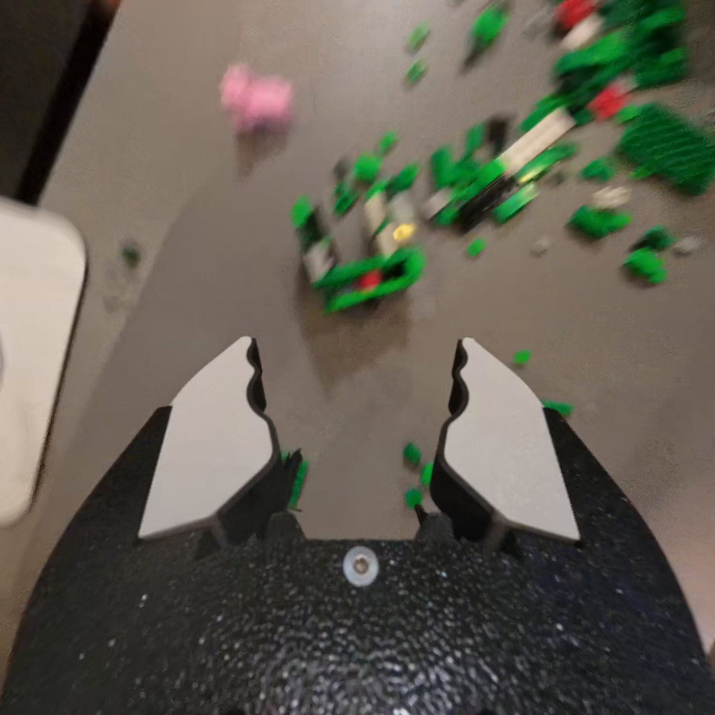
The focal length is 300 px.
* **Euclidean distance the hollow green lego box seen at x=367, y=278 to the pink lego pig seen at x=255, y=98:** 141 mm
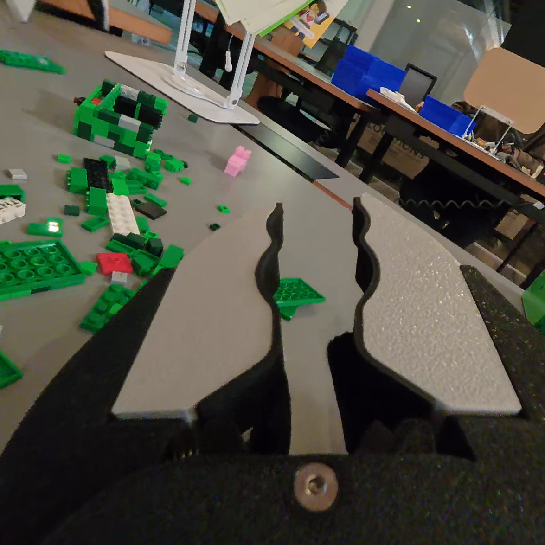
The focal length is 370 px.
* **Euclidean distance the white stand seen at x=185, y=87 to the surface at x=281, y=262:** 437 mm
